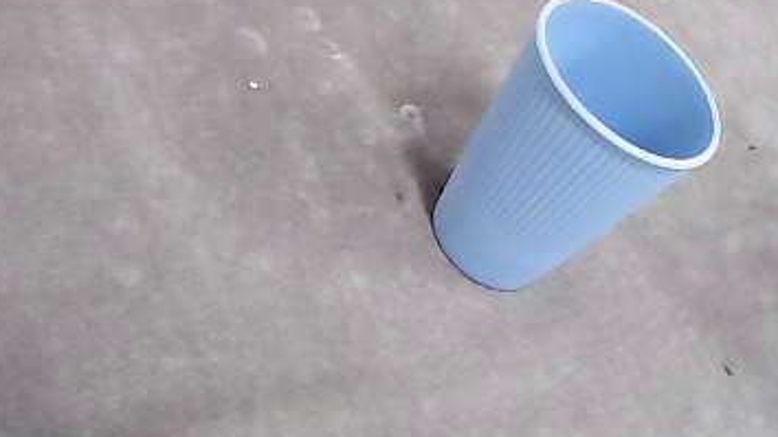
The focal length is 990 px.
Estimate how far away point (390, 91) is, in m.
0.467
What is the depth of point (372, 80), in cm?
46.5
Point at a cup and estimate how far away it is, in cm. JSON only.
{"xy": [574, 178], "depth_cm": 35.7}
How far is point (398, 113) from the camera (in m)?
0.462
